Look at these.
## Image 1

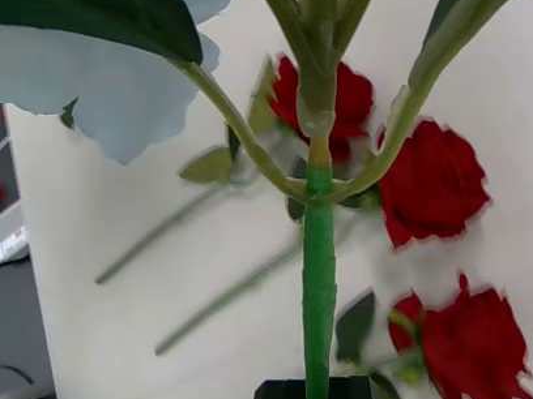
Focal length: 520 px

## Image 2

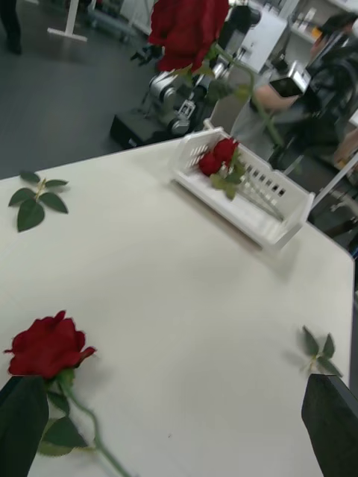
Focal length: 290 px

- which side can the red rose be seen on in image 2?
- left
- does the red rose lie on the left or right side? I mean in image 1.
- right
